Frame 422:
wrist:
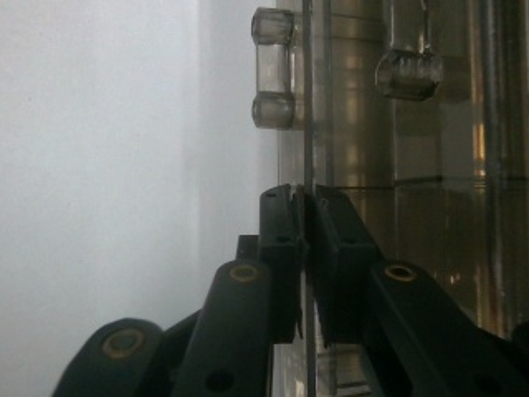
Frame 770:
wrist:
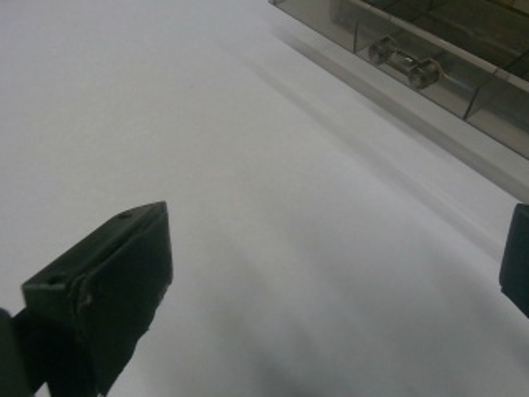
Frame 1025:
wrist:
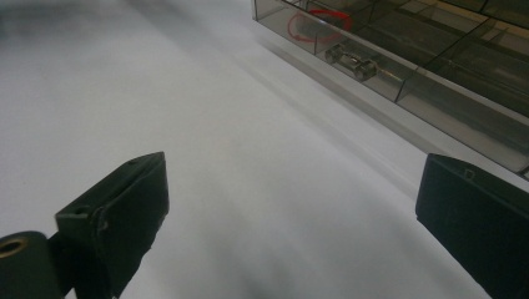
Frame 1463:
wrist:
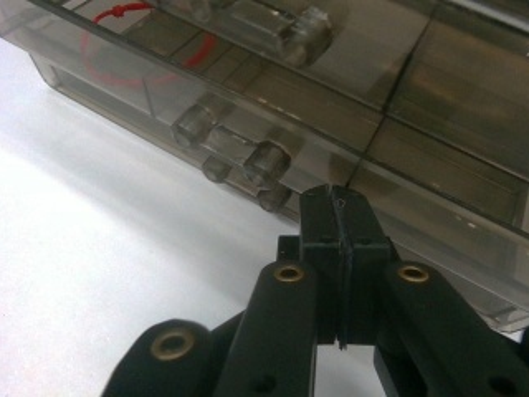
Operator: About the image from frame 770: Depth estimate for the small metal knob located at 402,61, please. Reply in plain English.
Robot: Relative to the camera, the small metal knob located at 402,61 sits at a depth of 16.2 cm.
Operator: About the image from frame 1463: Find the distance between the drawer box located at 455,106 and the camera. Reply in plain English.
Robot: The distance between the lens and the drawer box located at 455,106 is 8.1 cm.
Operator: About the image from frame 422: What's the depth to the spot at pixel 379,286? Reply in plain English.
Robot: The z-distance from the camera to the spot at pixel 379,286 is 6.6 cm.
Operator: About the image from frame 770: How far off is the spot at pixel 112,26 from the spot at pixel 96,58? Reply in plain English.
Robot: The Euclidean distance from the spot at pixel 96,58 to the spot at pixel 112,26 measures 4.3 cm.
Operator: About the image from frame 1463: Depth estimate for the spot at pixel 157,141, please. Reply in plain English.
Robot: The distance from the camera to the spot at pixel 157,141 is 16.5 cm.
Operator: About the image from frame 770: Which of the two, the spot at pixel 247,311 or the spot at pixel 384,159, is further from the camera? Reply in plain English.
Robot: Between the spot at pixel 247,311 and the spot at pixel 384,159, the one lying at greater depth is the spot at pixel 384,159.
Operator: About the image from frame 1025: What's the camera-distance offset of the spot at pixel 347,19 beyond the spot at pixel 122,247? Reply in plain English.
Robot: Along the optical axis, the spot at pixel 347,19 is offset behind the spot at pixel 122,247 by 17.5 cm.
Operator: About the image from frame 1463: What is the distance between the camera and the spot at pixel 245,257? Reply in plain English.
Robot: The camera is separated from the spot at pixel 245,257 by 14.5 cm.
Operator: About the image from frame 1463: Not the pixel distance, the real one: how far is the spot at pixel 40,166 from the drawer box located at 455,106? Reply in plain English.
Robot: The actual distance between the spot at pixel 40,166 and the drawer box located at 455,106 is close to 16.2 cm.
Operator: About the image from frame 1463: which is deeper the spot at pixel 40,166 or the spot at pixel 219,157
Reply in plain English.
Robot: Of the two, the spot at pixel 40,166 and the spot at pixel 219,157, the farther is the spot at pixel 40,166.
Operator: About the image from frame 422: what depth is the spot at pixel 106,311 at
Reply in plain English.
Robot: The distance from the camera to the spot at pixel 106,311 is 14.4 cm.
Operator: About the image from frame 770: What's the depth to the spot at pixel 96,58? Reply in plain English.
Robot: The camera depth at the spot at pixel 96,58 is 26.3 cm.
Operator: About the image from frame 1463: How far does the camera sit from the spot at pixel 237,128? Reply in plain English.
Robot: The spot at pixel 237,128 has a depth from the camera of 10.6 cm.
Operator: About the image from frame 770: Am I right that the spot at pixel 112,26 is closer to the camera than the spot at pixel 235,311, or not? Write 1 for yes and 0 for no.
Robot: 0
